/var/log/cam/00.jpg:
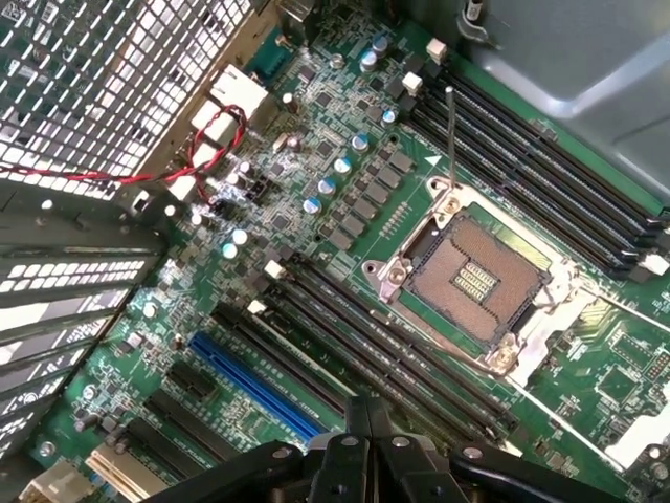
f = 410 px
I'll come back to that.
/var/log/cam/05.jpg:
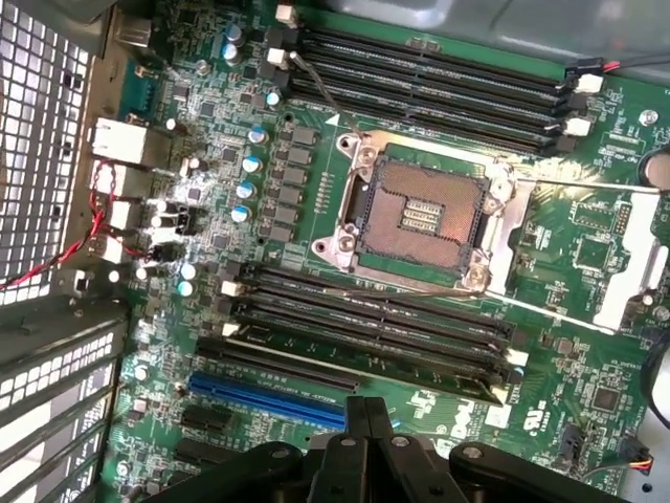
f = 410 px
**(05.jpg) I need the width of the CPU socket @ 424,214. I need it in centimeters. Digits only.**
5.8

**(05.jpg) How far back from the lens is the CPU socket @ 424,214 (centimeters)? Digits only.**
21.6

